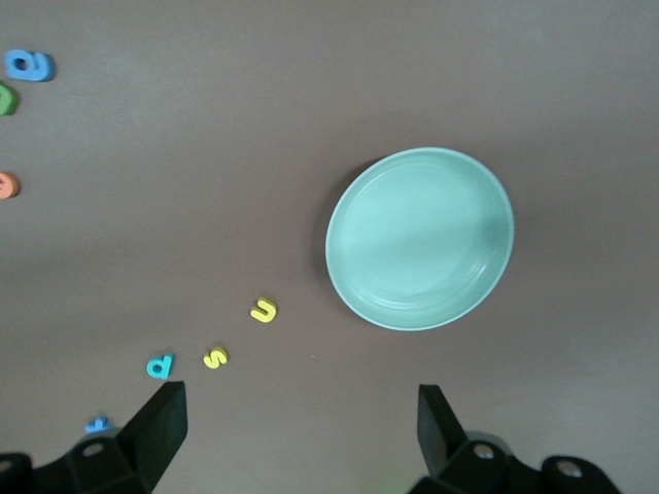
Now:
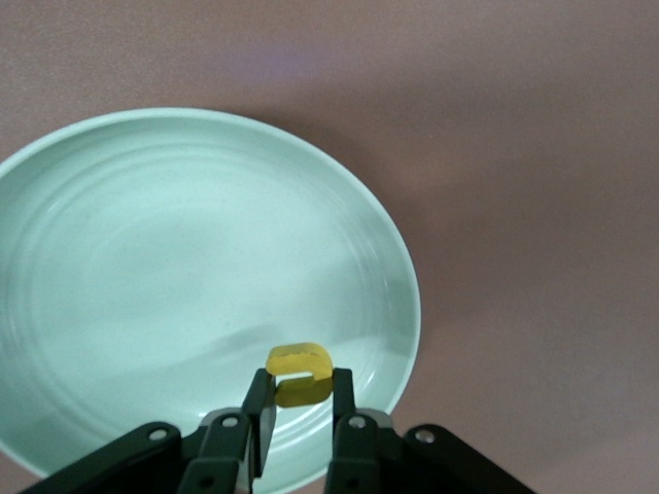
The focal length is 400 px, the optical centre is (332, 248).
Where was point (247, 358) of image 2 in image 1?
[426, 259]
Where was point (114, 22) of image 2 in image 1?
[420, 112]
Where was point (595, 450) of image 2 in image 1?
[578, 349]
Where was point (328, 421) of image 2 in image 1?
[456, 297]
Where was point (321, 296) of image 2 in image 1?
[466, 235]
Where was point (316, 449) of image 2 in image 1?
[448, 309]
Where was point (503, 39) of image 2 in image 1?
[562, 138]
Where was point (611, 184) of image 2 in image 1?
[600, 205]
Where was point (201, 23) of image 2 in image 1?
[450, 117]
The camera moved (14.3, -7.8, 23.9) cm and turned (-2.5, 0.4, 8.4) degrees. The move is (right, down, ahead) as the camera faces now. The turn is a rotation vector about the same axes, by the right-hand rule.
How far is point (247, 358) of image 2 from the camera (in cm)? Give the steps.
Match in image 1: (426, 259)
Lens distortion: small
Without the rotation = (426, 259) rotated by (2.5, -0.4, -8.4) degrees = (422, 228)
Parallax in x = 422 - 247 = 175 px
Pixels from centre = 422 - 332 = 90 px
Depth = (focal length * move right - pixels from centre * move ahead) / parallax = (400 * 14.3 - 90 * 23.9) / 175 = (5720 - 2151) / 175 = 3569 / 175 = 20.4 cm
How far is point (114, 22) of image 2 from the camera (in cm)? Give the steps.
Match in image 1: (420, 112)
Lens distortion: small
Without the rotation = (420, 112) rotated by (2.5, -0.4, -8.4) degrees = (396, 81)
Parallax in x = 396 - 114 = 282 px
Pixels from centre = 396 - 332 = 64 px
Depth = (focal length * move right - pixels from centre * move ahead) / parallax = (400 * 14.3 - 64 * 23.9) / 282 = (5720 - 1529.6) / 282 = 4190.4 / 282 = 14.9 cm
